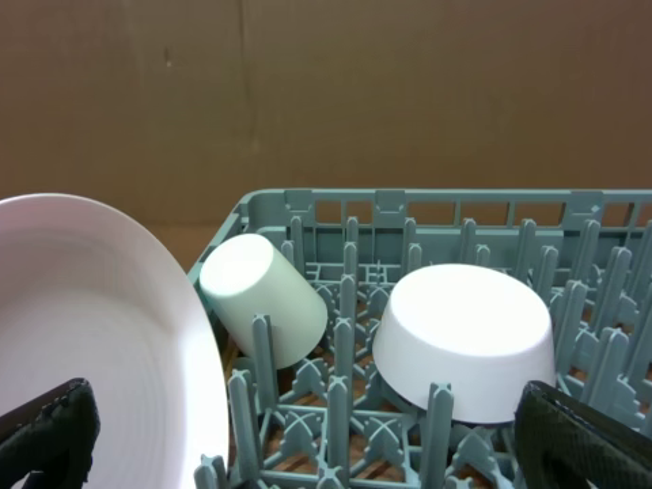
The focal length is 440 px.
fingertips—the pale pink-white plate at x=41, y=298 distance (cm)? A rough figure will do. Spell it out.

Fifteen centimetres.

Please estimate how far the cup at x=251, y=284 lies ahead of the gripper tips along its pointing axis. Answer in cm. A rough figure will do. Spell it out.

Eighteen centimetres.

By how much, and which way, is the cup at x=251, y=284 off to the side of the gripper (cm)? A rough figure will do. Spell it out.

Left: four centimetres.

